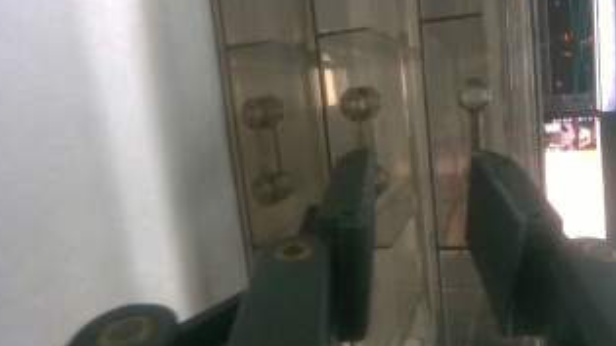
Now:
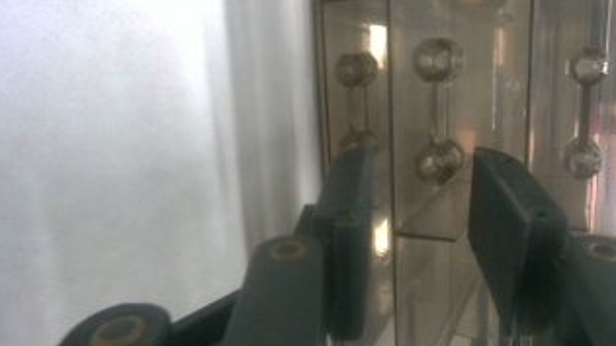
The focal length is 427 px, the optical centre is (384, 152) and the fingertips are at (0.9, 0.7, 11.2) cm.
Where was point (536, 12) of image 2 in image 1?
[425, 48]
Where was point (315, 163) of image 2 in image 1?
[233, 205]
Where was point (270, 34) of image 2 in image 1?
[174, 81]
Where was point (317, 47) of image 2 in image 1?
[225, 94]
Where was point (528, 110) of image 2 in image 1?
[429, 136]
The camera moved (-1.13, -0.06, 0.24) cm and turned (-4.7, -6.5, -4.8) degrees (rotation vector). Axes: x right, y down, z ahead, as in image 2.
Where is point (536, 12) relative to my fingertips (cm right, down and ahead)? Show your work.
Match in image 1: (425, 48)
Lens distortion: small
With the camera's turn undone = (425, 48) rotated by (4.7, 6.5, 4.8) degrees = (487, 14)
Disparity in x = 487 - 536 = -49 px
Pixels from centre = 487 - 384 = 103 px
Depth = (focal length * move right - pixels from centre * move ahead) / disparity = (427 * (-1.13) - 103 * 0.24) / (-49) = (-482.51 - 24.72) / (-49) = -507.23 / (-49) = 10.4 cm
Right of the camera = (x - centre x) * depth / focal length = (536 - 384) * 10.4 / 427 = 3.7 cm
Down from the camera = (y - centre y) * depth / focal length = (12 - 152) * 10.4 / 427 = -3.4 cm
Offset = (right, down, depth) - fingertips = (3.7, -3.4, 10.4) - (0.9, 0.7, 11.2) = (2.8, -4.1, -0.8) cm
Between the fingers? no
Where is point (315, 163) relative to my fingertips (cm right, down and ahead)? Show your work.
Match in image 1: (233, 205)
Lens distortion: small
With the camera's turn undone = (233, 205) rotated by (4.7, 6.5, 4.8) degrees = (284, 158)
Disparity in x = 284 - 315 = -31 px
Pixels from centre = 284 - 384 = -100 px
Depth = (focal length * move right - pixels from centre * move ahead) / disparity = (427 * (-1.13) - (-100) * 0.24) / (-31) = (-482.51 - (-24)) / (-31) = -458.51 / (-31) = 14.8 cm
Right of the camera = (x - centre x) * depth / focal length = (315 - 384) * 14.8 / 427 = -2.4 cm
Down from the camera = (y - centre y) * depth / focal length = (163 - 152) * 14.8 / 427 = 0.4 cm
Offset = (right, down, depth) - fingertips = (-2.4, 0.4, 14.8) - (0.9, 0.7, 11.2) = (-3.3, -0.3, 3.6) cm
Between the fingers? no
